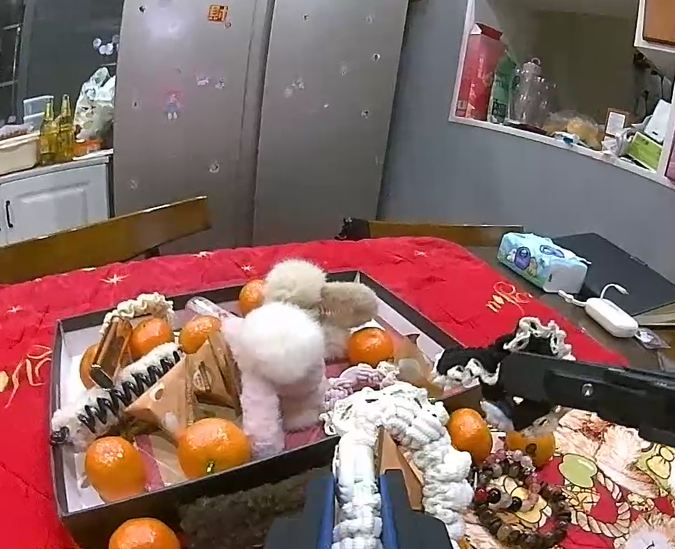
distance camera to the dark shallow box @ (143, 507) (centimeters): 17.3
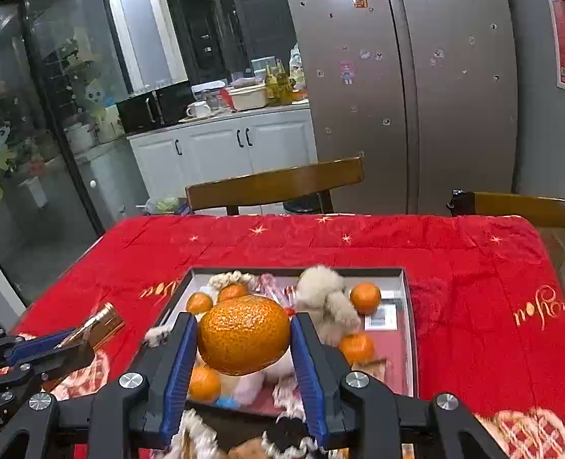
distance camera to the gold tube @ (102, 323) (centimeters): 17.6
